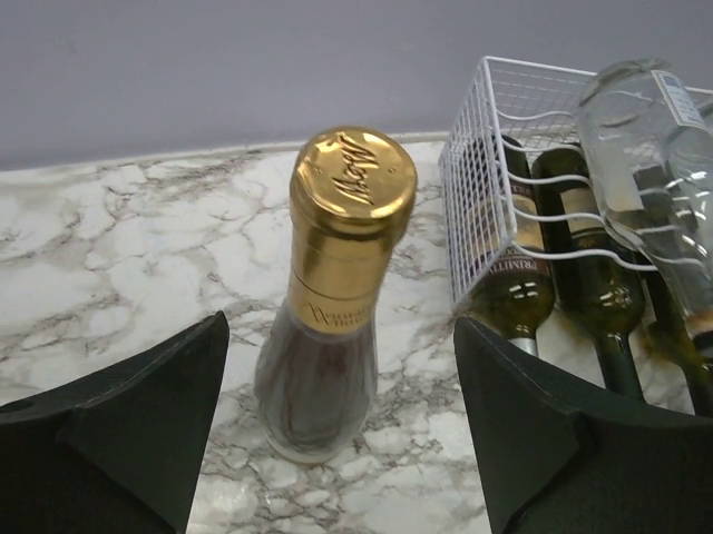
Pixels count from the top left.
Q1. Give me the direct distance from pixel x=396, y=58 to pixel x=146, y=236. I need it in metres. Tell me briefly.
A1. About 0.321 metres.

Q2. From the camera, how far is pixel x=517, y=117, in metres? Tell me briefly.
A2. Looks like 0.455 metres.

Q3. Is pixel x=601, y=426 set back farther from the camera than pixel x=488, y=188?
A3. no

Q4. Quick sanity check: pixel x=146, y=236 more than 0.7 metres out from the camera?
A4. no

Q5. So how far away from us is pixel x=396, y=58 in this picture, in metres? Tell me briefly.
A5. Roughly 0.468 metres from the viewpoint.

